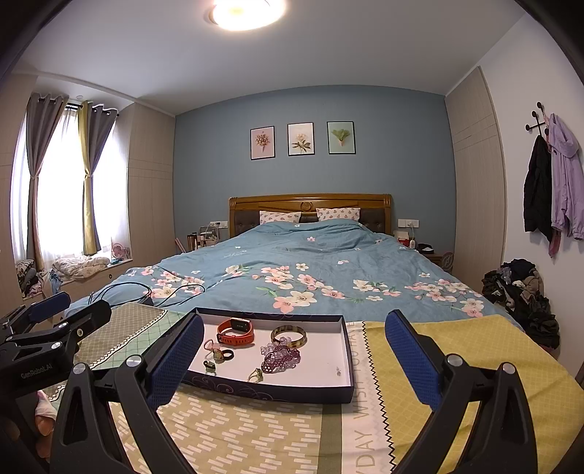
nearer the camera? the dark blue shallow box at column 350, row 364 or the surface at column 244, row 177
The dark blue shallow box at column 350, row 364.
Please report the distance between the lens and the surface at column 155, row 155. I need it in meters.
2.29 m.
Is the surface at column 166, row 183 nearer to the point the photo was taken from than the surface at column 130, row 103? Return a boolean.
False
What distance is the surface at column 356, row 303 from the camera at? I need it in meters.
0.69 m.
